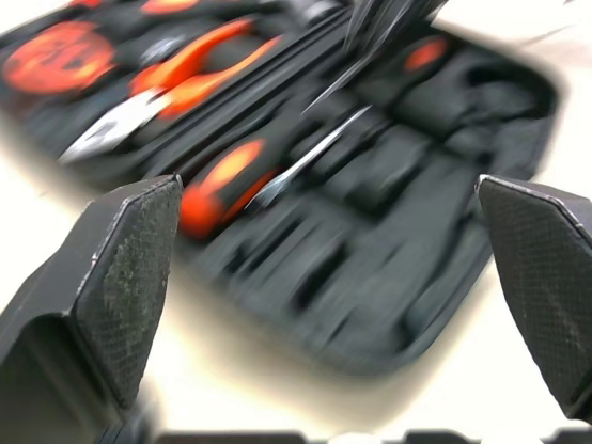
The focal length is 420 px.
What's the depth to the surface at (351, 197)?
about 8.4 inches
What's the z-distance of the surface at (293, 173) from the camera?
about 8.4 inches
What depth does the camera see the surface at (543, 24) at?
about 14.8 inches
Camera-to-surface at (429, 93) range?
about 10.3 inches
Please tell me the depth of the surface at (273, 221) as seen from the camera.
about 7.9 inches
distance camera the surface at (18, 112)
about 9.0 inches
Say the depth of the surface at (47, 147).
about 8.4 inches
